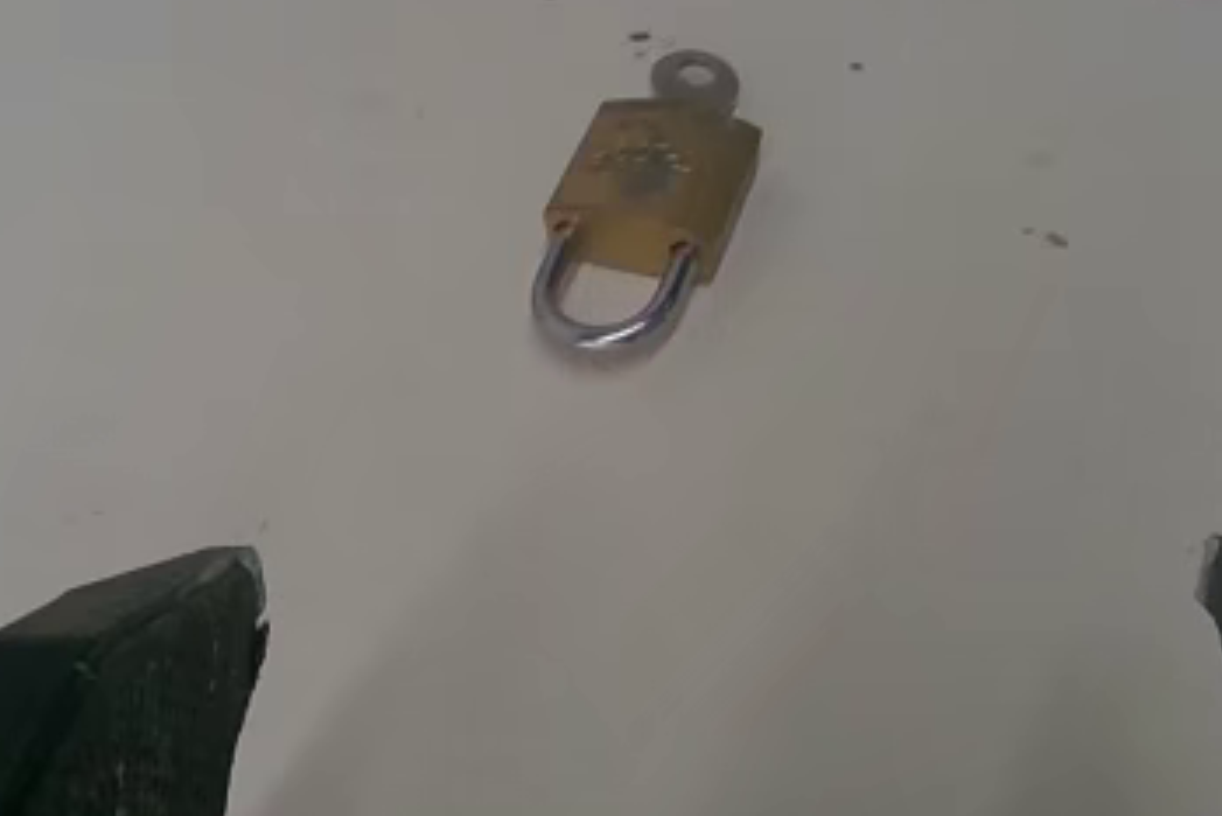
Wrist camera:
**Question:** What does the brass padlock measure across?
**Answer:** About 2.4 cm.

**Question:** the depth at the brass padlock?
**Answer:** About 17.9 cm.

